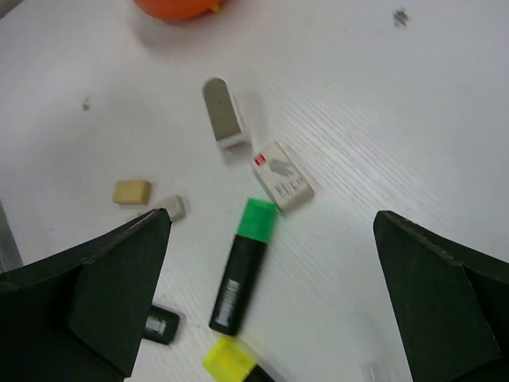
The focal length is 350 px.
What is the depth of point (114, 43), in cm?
43.4
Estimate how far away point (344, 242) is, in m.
0.267
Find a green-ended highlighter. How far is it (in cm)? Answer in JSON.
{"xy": [251, 238], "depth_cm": 27.2}
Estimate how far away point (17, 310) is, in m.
0.063
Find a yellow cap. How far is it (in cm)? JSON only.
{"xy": [228, 364], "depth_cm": 24.1}
